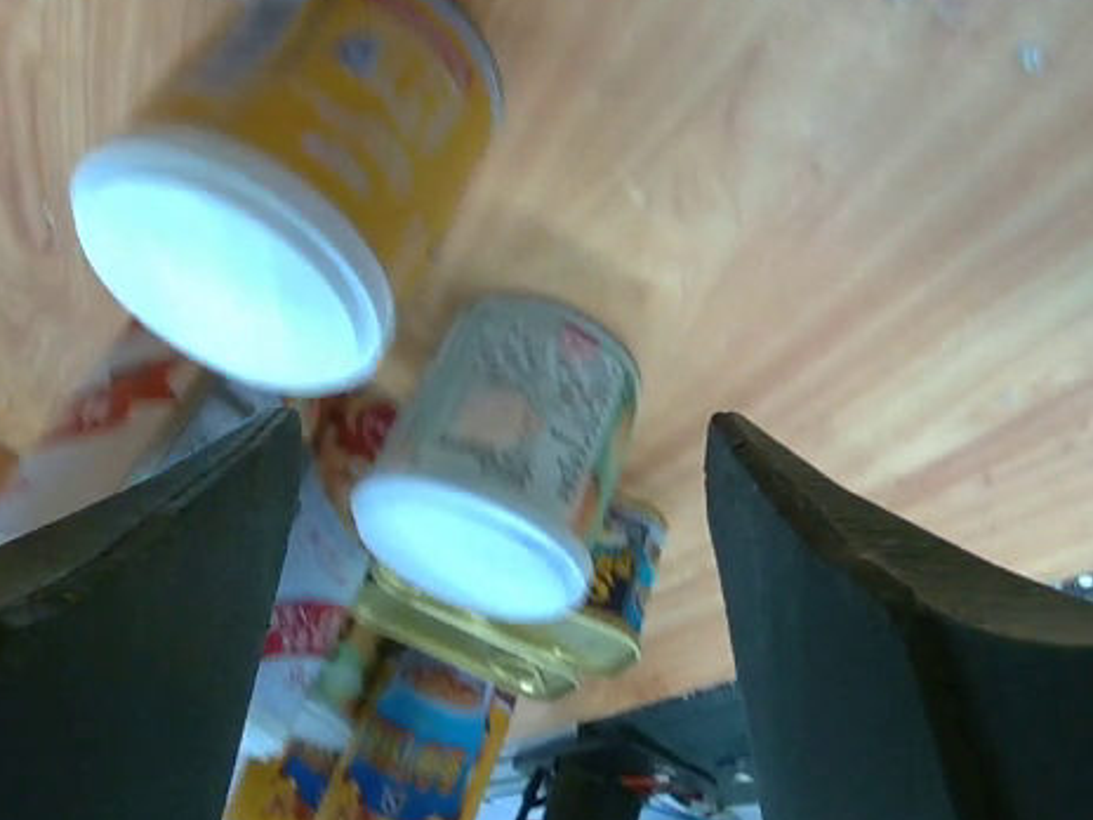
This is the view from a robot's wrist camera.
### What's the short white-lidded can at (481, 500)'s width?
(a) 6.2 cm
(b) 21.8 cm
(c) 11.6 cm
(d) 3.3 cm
a

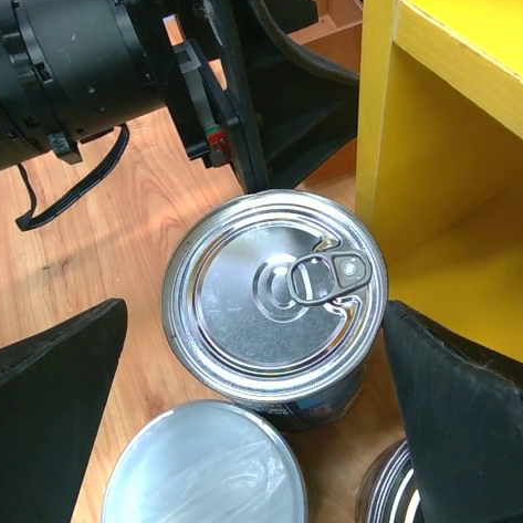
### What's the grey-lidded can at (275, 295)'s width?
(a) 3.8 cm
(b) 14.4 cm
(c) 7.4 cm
c

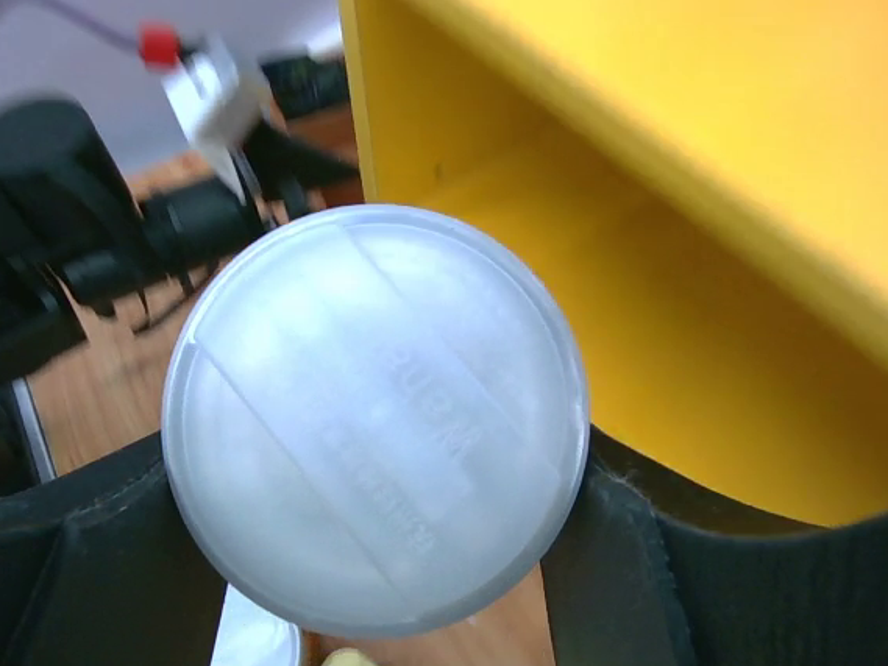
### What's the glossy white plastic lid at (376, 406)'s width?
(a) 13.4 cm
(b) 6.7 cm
b

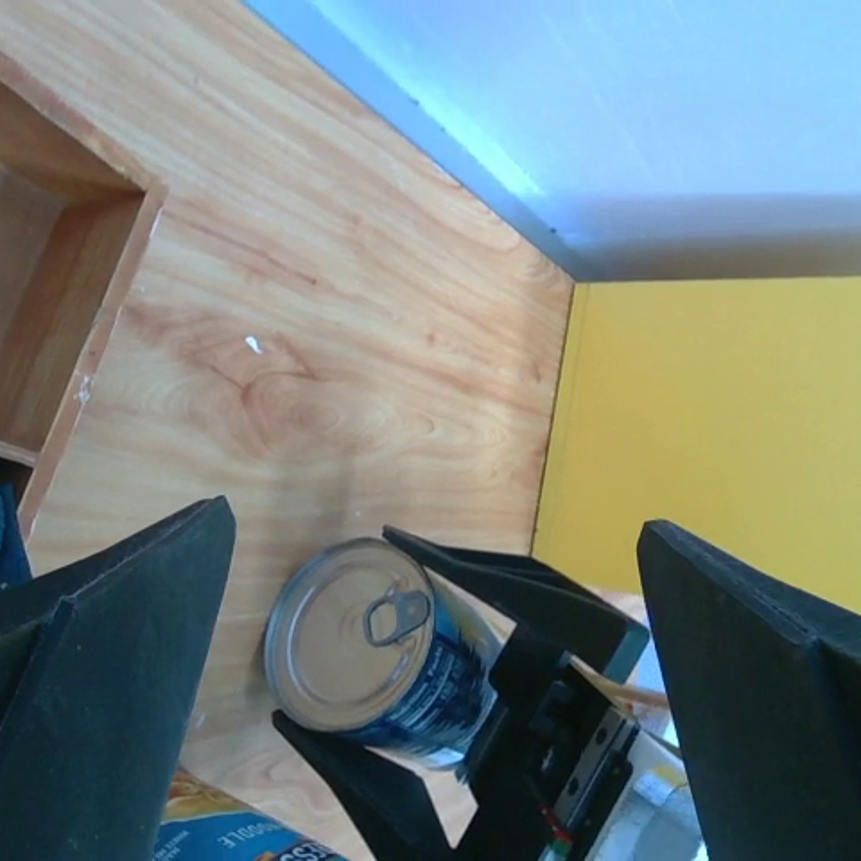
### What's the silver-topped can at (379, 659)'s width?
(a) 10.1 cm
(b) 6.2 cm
a

